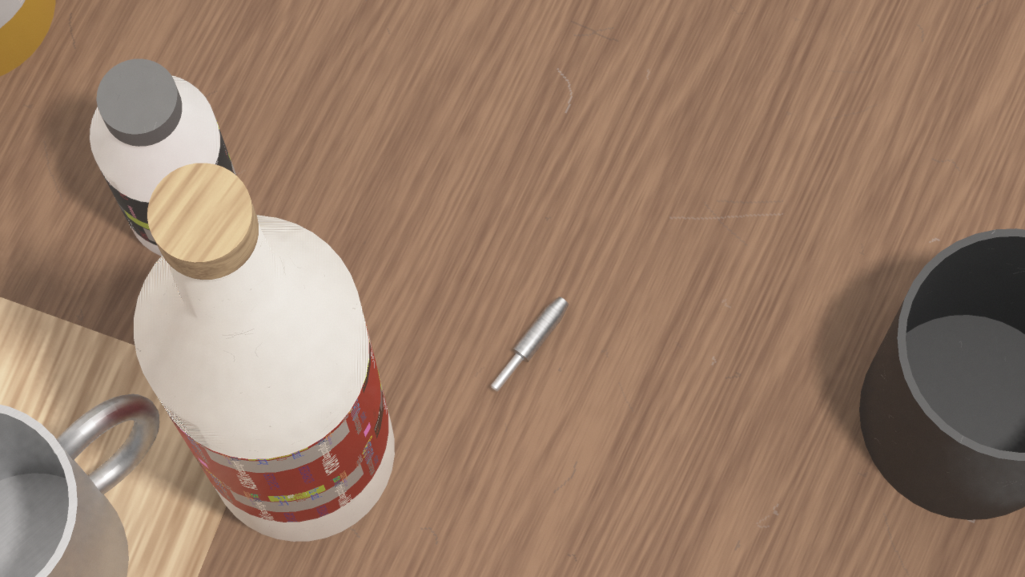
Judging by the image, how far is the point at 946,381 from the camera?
0.964 m

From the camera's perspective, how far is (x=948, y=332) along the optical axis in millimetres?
970

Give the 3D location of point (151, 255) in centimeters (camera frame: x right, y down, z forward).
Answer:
(-15.1, -1.4, 98.8)

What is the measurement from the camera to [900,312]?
34.09 inches

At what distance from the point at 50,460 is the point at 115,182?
11.3 centimetres

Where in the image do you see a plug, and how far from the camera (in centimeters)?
[532, 339], 96.7 centimeters

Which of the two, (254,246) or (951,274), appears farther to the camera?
(951,274)

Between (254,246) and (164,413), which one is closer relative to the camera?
(254,246)

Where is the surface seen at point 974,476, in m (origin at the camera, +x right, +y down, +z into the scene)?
(0.173, 0.070, 0.882)

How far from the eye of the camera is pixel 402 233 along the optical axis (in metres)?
0.990

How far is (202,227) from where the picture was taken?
0.674 m

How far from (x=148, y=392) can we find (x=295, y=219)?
9.5 centimetres

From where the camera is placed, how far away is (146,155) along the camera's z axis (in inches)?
35.06

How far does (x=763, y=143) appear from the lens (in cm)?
100.0

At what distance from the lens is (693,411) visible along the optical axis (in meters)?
0.966

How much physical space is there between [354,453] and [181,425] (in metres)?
0.083

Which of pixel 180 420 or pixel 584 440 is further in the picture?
pixel 584 440

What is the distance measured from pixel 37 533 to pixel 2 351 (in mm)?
80
